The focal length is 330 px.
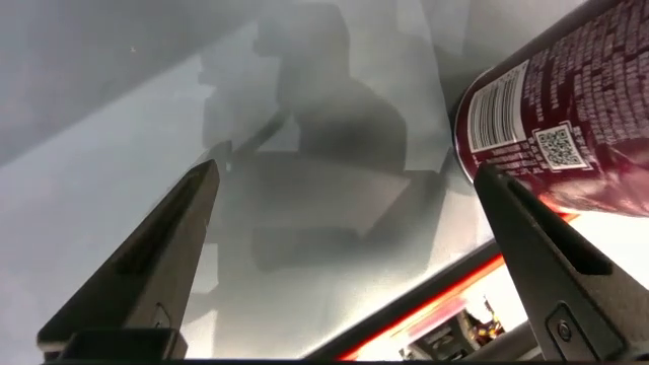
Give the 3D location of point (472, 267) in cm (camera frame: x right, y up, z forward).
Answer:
(6.3, -3.4, 14.2)

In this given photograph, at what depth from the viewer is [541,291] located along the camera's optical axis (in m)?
0.091

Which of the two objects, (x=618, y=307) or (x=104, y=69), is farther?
(x=104, y=69)

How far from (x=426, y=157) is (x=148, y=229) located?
0.113 meters

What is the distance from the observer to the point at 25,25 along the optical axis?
0.495 feet

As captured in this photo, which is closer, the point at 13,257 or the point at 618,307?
the point at 618,307

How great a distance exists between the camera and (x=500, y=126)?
0.386 feet

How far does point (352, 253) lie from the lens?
14.5 centimetres

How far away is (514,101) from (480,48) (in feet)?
0.179

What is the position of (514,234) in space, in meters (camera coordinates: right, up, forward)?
(0.060, -0.015, 0.103)

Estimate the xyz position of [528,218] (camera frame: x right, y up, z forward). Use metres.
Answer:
(0.060, -0.009, 0.096)

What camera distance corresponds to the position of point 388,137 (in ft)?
0.487

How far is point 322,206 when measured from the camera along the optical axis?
147 mm

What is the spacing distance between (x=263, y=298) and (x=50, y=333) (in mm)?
87

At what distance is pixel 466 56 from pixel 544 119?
0.065 meters

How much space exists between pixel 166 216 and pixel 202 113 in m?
0.070

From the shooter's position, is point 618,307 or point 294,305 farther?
point 294,305

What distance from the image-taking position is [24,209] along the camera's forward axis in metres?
0.147

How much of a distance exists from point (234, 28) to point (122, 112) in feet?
0.209

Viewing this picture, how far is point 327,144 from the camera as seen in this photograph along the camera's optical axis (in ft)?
0.488

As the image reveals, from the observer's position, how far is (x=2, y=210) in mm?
147
